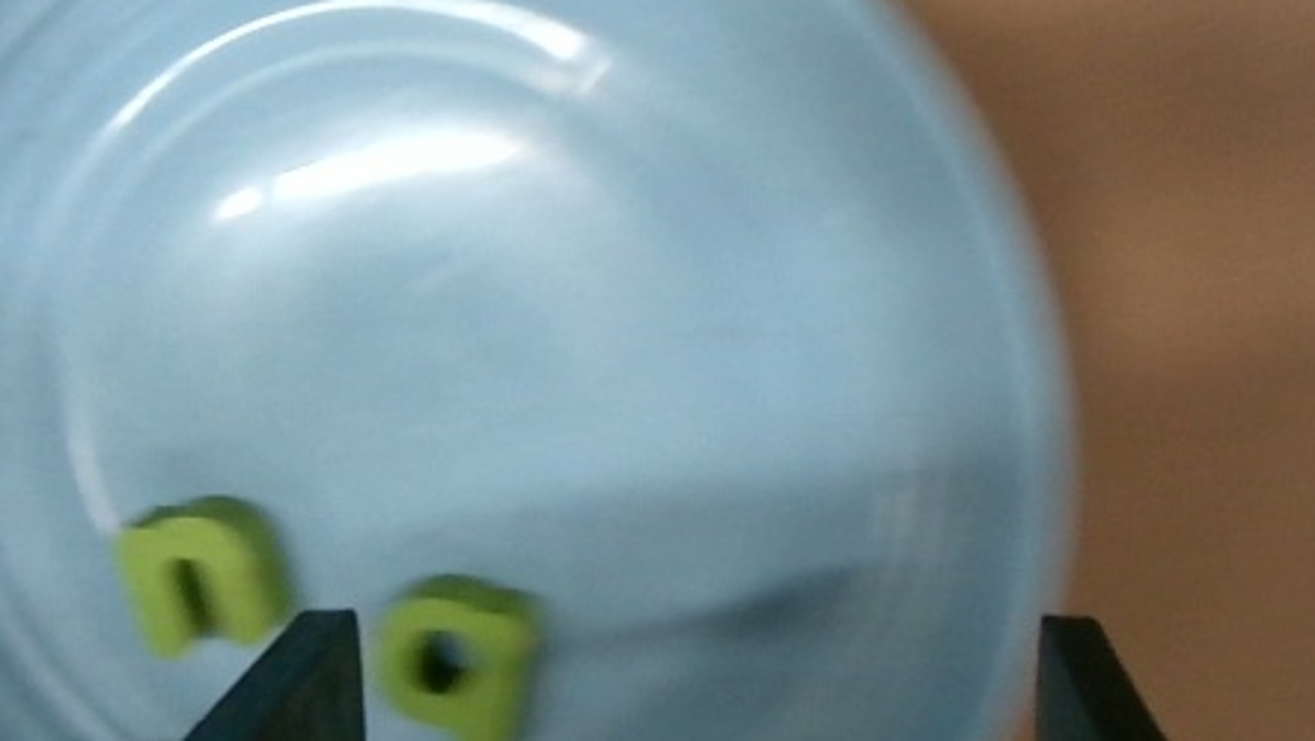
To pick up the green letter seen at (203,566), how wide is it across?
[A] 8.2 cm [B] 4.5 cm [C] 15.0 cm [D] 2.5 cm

D

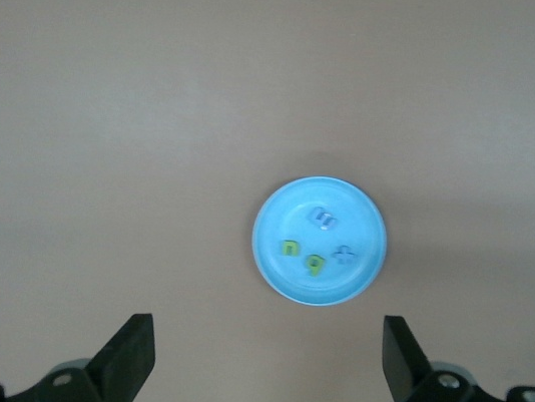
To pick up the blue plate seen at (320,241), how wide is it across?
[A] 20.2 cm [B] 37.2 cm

A

